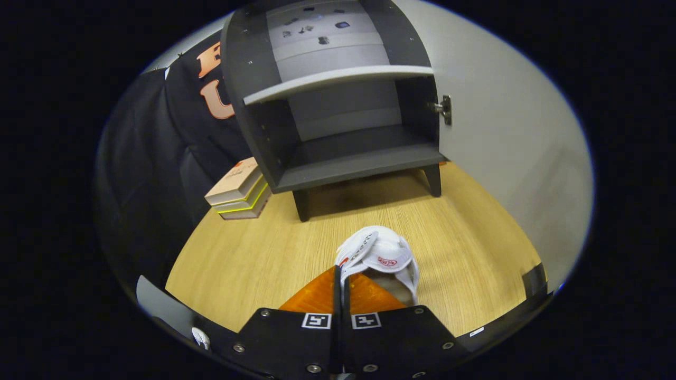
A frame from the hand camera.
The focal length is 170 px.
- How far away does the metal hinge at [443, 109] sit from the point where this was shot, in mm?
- 204 mm
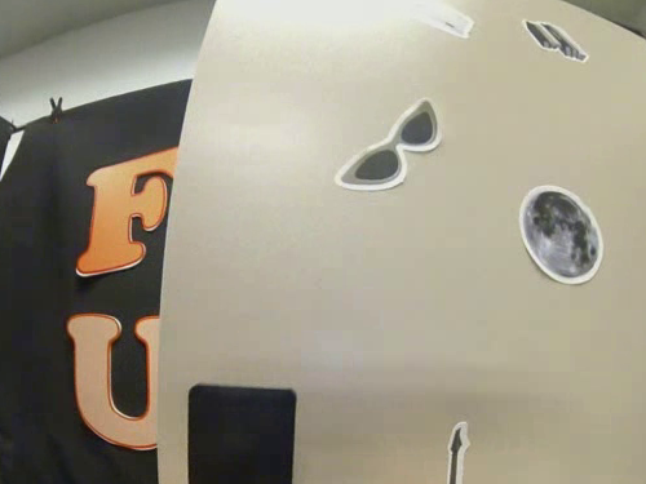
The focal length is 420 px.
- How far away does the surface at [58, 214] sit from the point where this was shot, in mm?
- 828 mm
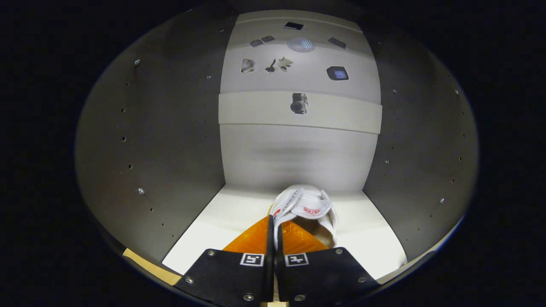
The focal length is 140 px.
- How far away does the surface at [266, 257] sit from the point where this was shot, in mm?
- 65 mm
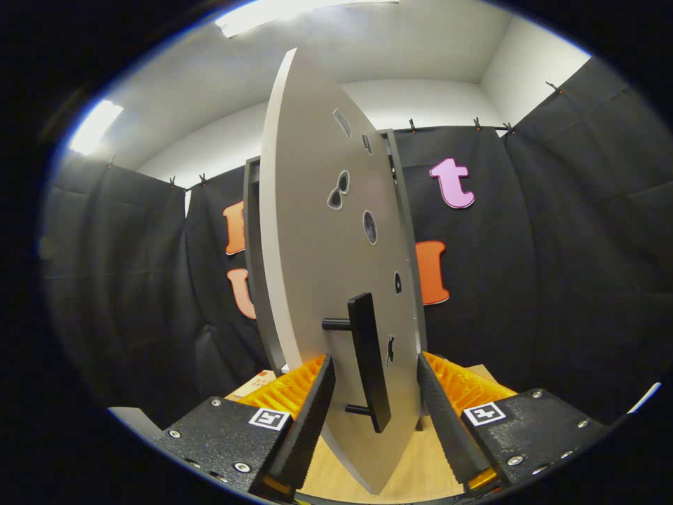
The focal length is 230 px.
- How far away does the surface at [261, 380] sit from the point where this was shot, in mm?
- 705 mm
